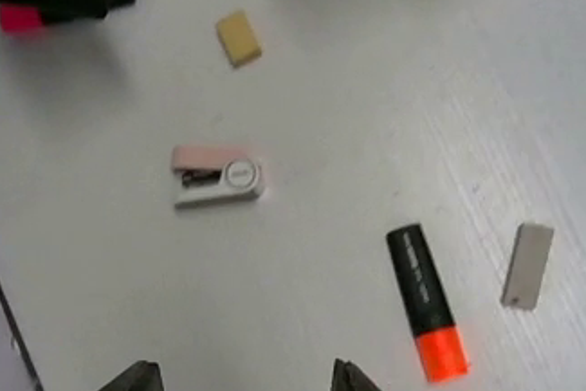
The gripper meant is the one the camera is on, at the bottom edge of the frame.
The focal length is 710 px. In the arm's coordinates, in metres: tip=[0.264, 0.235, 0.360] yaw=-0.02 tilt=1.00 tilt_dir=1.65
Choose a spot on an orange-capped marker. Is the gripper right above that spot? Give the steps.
Orange-capped marker: at (424, 305)
Going straight down, the gripper lands at: (346, 373)
Error right in the picture ≈ 0.053 m
Error up in the picture ≈ 0.045 m
Picture right, in the arm's axes = (cos(yaw), sin(yaw)) = (cos(-0.02), sin(-0.02)) = (1.000, -0.020)
Picture up, in the arm's axes = (-sin(yaw), cos(yaw)) = (0.020, 1.000)
Move = error right × picture right + error up × picture up = 0.053 × (1.000, -0.020) + 0.045 × (0.020, 1.000) = (0.054, 0.044) m
Goal = tip + move = (0.264, 0.235) + (0.054, 0.044) = (0.318, 0.279) m
Length of the move = √(0.054² + 0.044²) = 0.070 m
Lined up (within 0.02 m)? 0.070 ≥ 0.02, so no
